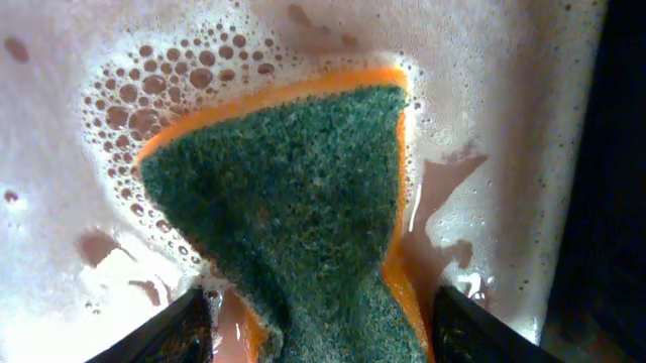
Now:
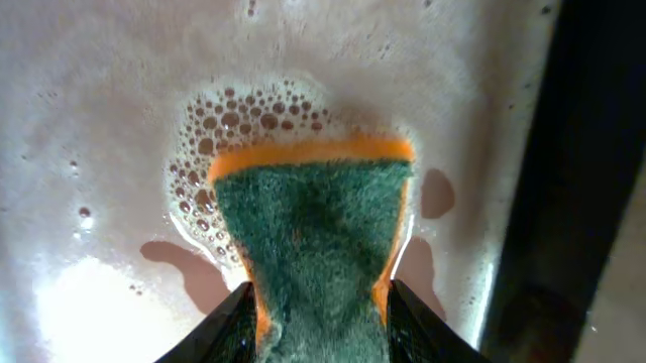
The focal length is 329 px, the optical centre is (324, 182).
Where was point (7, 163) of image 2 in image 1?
out of view
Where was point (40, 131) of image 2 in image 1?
out of view
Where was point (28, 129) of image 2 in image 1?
out of view
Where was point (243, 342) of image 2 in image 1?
on the gripper
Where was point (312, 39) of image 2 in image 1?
out of view
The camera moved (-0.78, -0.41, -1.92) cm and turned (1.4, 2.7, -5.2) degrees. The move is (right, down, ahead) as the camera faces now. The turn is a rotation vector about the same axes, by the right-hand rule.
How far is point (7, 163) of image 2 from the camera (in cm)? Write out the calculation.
Same point in image 1: out of view, so can't triangulate
Depth ≈ 9.3 cm
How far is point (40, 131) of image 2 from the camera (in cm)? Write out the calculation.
Same point in image 1: out of view, so can't triangulate
Depth ≈ 9.1 cm
